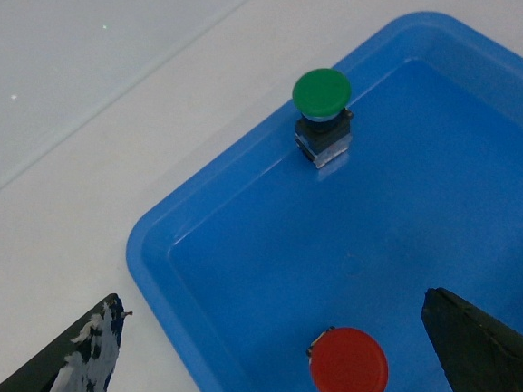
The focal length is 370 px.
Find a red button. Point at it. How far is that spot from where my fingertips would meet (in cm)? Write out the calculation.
Where the fingertips would meet: at (276, 306), depth ≈ 10.0 cm
Red button: at (349, 368), depth ≈ 18.1 cm
Forward = object depth − fingertip depth = 18.1 − 10.0 = 8.1 cm
Right of the fingertips ≈ 4.3 cm
Down from the fingertips ≈ 4.9 cm
Straight-line distance = √(forward² + right² + down²) = √(8.1² + 4.3² + 4.9²) = 10.4 cm
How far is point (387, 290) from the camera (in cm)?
25.8
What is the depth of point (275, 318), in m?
0.269
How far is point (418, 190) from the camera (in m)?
0.277
